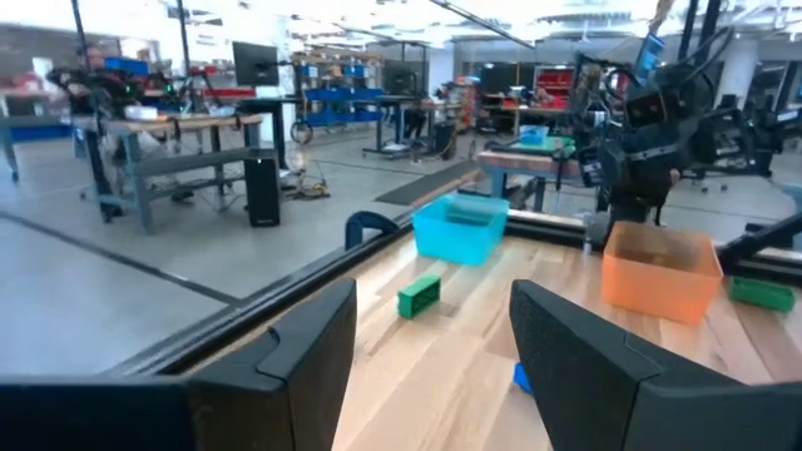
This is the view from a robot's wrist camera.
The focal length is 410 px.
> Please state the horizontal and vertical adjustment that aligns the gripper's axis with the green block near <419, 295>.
Right: 0.007 metres, down: 0.190 metres.
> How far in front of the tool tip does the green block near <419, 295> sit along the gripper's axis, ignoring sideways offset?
0.344 metres.
